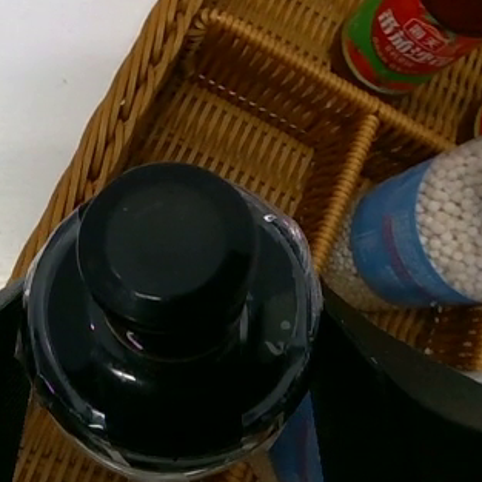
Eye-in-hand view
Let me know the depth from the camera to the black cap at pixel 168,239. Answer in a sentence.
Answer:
Seen from the camera, the black cap at pixel 168,239 lies at a depth of 8.3 cm.
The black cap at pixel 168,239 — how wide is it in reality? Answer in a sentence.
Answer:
In reality, the black cap at pixel 168,239 is 2.5 cm wide.
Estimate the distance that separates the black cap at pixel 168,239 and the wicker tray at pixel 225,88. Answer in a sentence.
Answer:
The black cap at pixel 168,239 and the wicker tray at pixel 225,88 are 21.3 cm apart.
